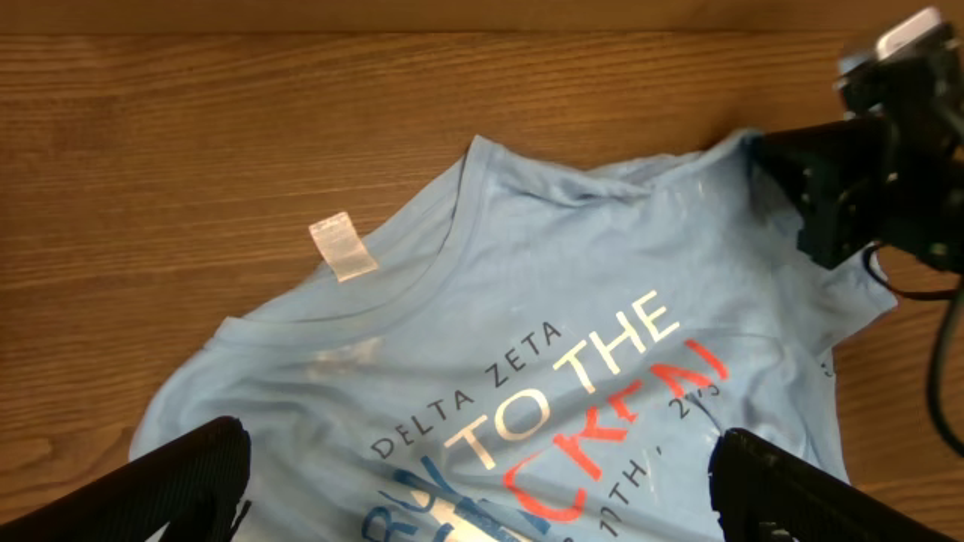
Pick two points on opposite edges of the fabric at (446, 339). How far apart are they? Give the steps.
Actual span ≈ 45.1 cm
Edges: (210, 342), (848, 335)
Span in pixels = √((848 − 210)² + (342 − 335)²) = 638 px
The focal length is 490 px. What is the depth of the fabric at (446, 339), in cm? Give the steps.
Distance = focal length × actual span ÷ span in pixels = 490 × 45.1 ÷ 638 = 34.6 cm
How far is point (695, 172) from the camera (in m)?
0.378
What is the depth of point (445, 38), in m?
0.369
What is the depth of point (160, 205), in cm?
30.9
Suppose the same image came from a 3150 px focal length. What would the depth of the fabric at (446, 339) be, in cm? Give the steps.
Distance = focal length × actual span ÷ span in pixels = 3150 × 45.1 ÷ 638 = 222.7 cm
